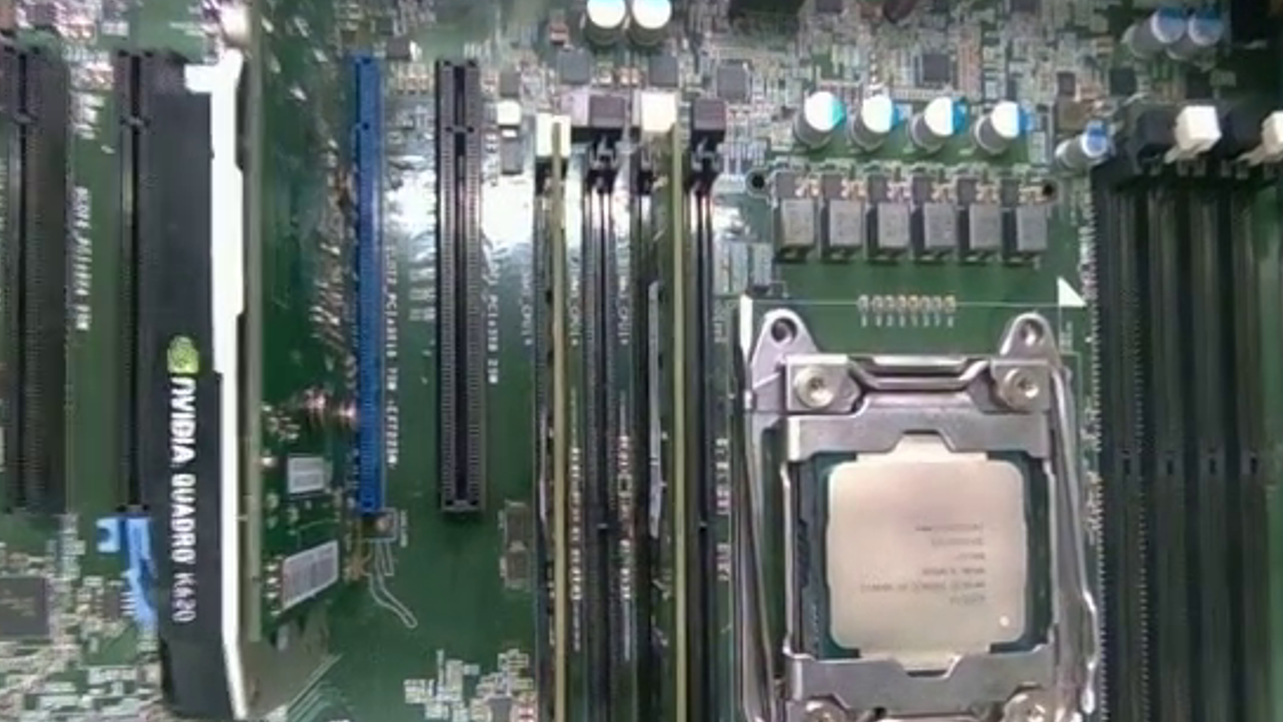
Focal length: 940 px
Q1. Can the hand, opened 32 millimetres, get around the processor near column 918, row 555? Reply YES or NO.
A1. NO

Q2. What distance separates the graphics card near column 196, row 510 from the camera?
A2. 119 millimetres

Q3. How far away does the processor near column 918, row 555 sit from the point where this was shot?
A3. 194 millimetres

